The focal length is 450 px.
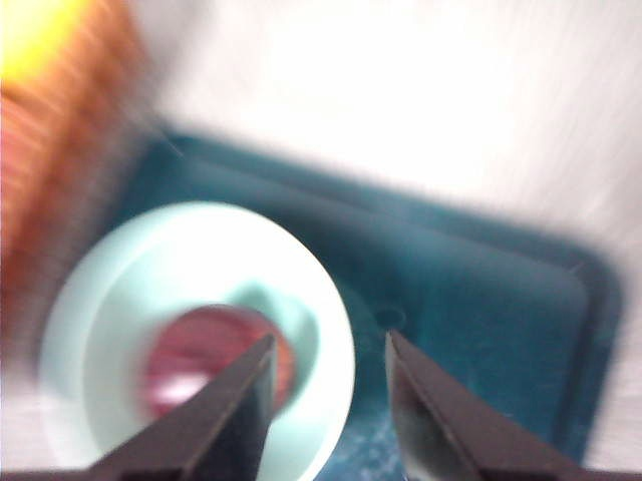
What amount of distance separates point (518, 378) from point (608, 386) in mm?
36

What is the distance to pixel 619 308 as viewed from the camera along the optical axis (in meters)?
0.19

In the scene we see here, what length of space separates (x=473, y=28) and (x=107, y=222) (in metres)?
0.23

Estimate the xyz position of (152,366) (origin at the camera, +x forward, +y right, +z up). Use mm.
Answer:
(200, -78, -56)

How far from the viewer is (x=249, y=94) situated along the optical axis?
0.849 ft

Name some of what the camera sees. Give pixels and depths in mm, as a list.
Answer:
- pale green round bowl (131,302): 208 mm
- dark maroon plum (195,361): 195 mm

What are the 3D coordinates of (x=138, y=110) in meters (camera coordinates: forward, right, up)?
(0.270, -0.113, 0.077)

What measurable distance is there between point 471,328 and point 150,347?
145mm

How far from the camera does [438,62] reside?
239 millimetres

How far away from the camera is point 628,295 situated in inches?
7.59

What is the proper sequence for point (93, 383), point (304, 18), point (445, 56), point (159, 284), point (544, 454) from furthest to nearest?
1. point (304, 18)
2. point (445, 56)
3. point (159, 284)
4. point (93, 383)
5. point (544, 454)

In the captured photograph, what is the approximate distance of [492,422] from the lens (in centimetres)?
7.7

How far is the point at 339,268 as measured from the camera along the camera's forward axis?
0.729ft

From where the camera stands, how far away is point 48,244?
26.4 cm

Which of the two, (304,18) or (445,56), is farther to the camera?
(304,18)

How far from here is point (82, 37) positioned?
0.23m

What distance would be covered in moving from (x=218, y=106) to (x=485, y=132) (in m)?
0.15
